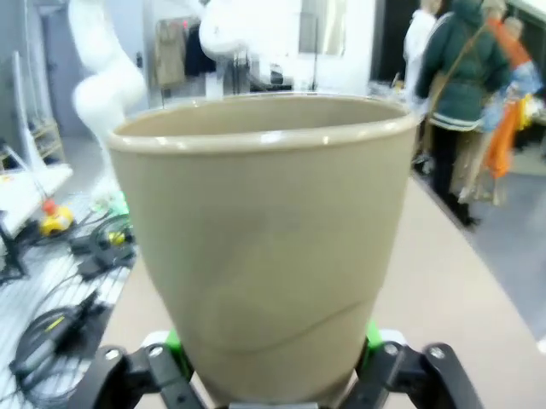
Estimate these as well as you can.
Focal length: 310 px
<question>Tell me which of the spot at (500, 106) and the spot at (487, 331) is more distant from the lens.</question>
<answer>The spot at (500, 106)</answer>
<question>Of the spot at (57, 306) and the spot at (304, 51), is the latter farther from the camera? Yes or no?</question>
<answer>Yes</answer>
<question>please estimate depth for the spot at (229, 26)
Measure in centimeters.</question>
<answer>51 centimeters</answer>
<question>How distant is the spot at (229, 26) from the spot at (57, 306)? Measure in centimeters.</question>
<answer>68 centimeters</answer>
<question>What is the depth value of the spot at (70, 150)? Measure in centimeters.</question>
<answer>335 centimeters</answer>
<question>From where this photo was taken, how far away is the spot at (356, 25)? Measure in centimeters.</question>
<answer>314 centimeters</answer>
